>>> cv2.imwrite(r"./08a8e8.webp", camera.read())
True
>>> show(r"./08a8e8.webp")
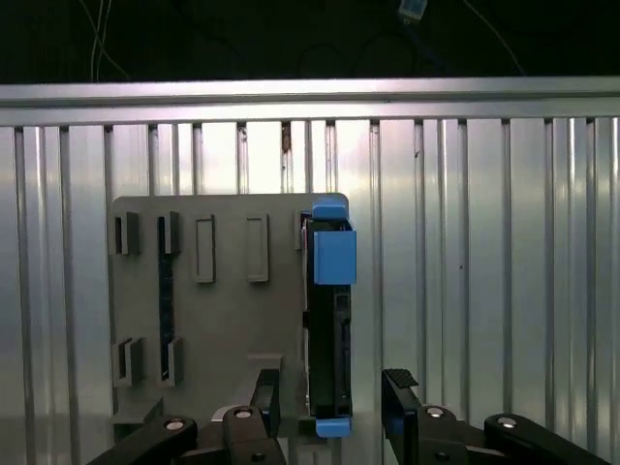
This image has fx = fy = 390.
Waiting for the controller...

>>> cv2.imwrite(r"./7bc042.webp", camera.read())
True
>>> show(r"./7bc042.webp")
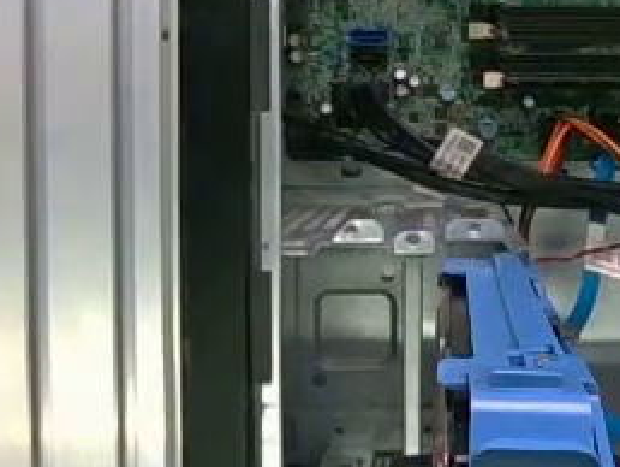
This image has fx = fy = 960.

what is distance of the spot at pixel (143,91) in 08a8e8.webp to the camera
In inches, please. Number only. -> 13.4
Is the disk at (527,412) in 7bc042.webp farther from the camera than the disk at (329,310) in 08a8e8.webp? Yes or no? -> no
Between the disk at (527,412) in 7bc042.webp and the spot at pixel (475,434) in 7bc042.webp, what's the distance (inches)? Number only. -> 0.3
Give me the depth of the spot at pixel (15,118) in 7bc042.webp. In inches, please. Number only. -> 18.0
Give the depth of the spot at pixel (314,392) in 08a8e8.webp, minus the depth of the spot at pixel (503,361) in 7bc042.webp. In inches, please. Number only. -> 1.1
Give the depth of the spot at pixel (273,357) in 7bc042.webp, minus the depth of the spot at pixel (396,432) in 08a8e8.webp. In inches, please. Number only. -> 6.1
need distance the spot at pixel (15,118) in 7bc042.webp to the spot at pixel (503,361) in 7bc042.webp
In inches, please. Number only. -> 13.5
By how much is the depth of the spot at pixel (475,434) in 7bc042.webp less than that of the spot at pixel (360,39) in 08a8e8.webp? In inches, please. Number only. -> 40.1
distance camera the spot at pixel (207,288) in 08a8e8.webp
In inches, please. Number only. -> 13.3
